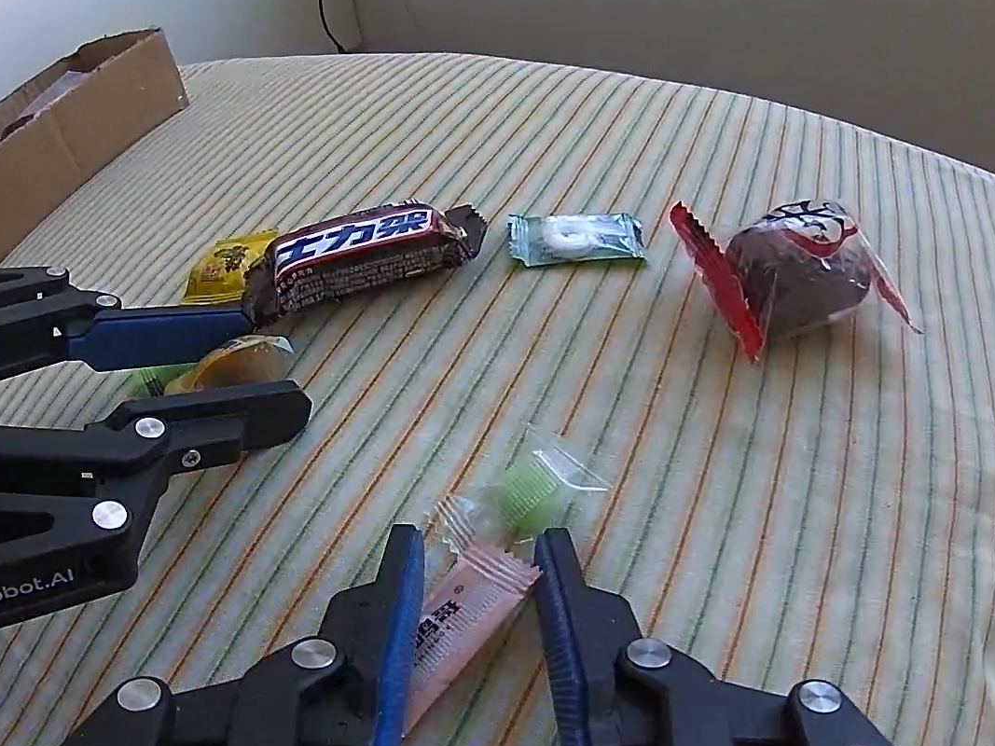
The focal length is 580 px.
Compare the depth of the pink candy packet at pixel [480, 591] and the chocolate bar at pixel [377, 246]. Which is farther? chocolate bar
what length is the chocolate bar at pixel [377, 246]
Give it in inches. 3.2
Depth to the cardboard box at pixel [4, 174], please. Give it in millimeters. 231
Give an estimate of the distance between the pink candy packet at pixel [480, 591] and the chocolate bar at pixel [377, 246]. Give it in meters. 0.110
